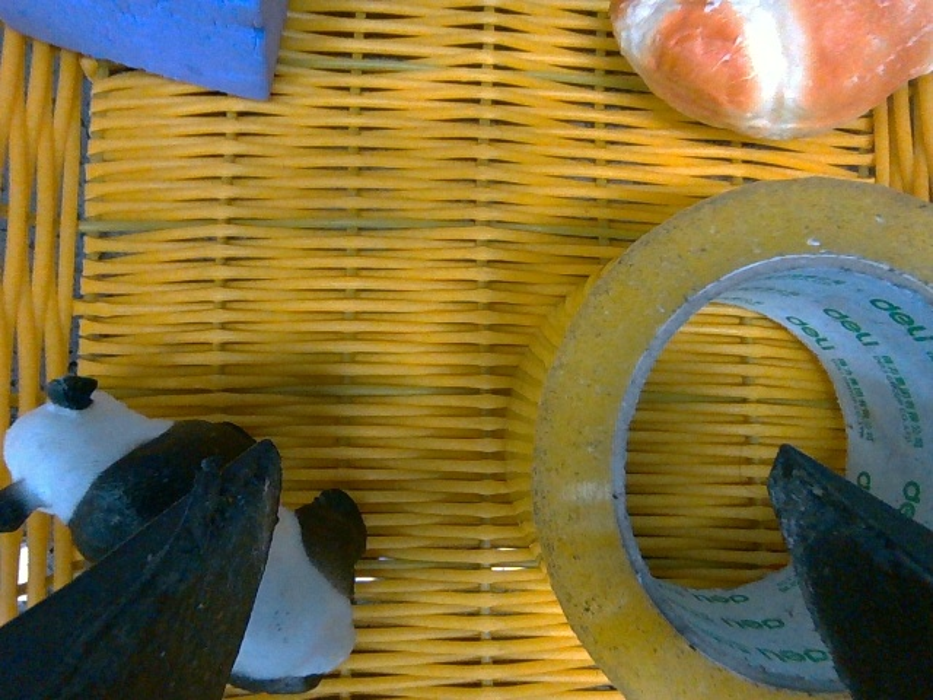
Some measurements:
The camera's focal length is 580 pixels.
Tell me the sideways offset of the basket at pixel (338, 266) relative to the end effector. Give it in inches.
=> Estimate: 1.7 inches left.
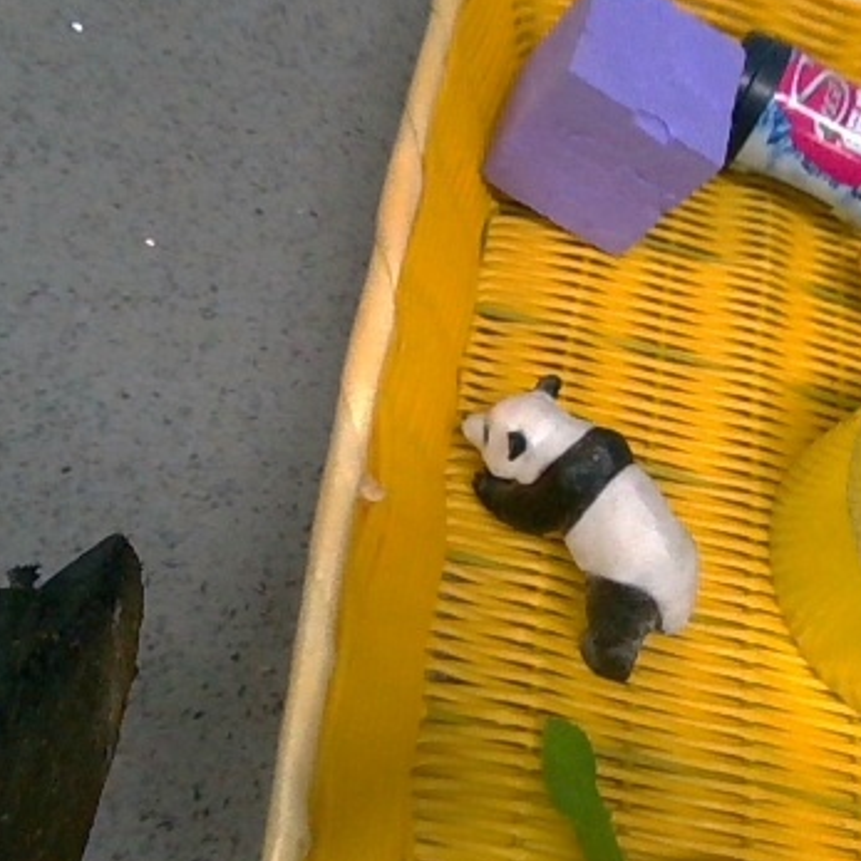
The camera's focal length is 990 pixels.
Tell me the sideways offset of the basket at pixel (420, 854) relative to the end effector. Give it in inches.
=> Estimate: 0.7 inches left.
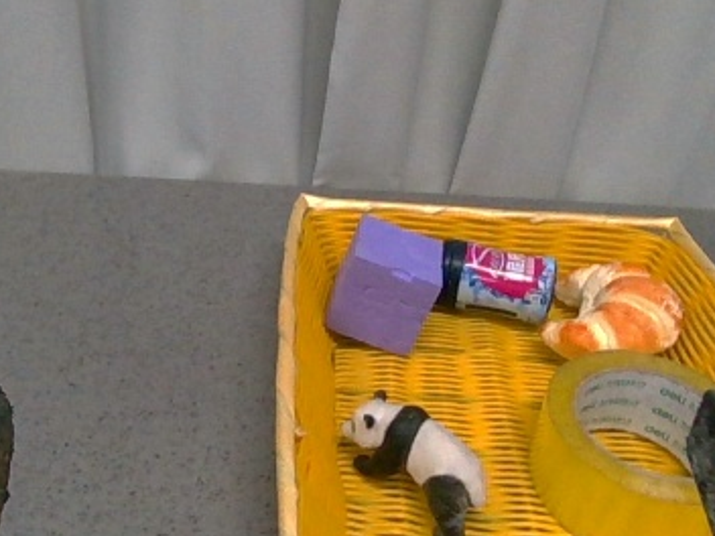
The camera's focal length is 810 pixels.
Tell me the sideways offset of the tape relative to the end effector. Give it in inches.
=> Estimate: 6.7 inches right.
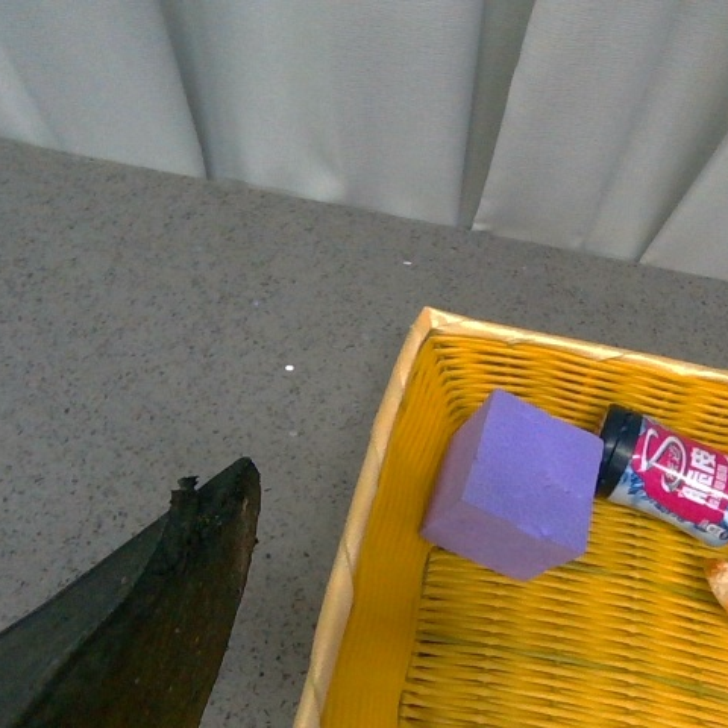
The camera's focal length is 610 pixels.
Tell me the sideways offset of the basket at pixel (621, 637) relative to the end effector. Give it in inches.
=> Estimate: 2.8 inches right.
